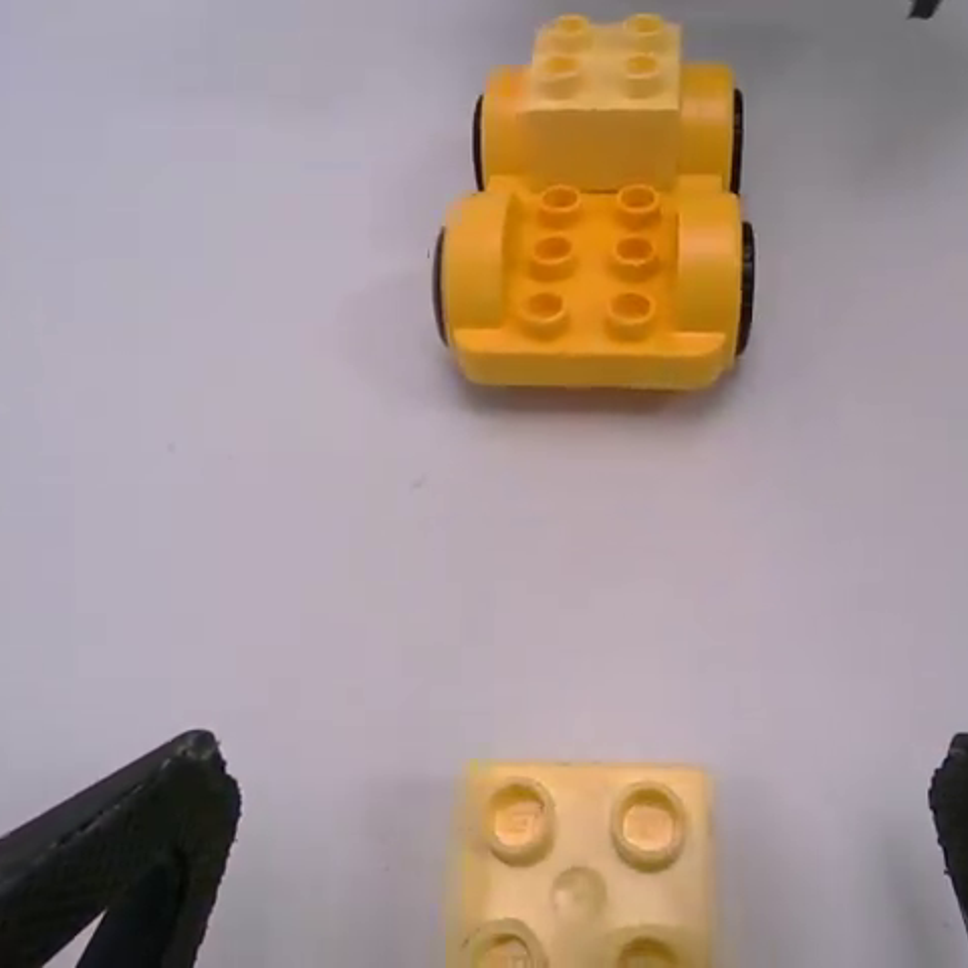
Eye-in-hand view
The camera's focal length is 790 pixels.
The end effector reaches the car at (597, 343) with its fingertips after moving 0.00 m right, 0.03 m up and 0.07 m forward.
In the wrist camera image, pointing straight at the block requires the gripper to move down.
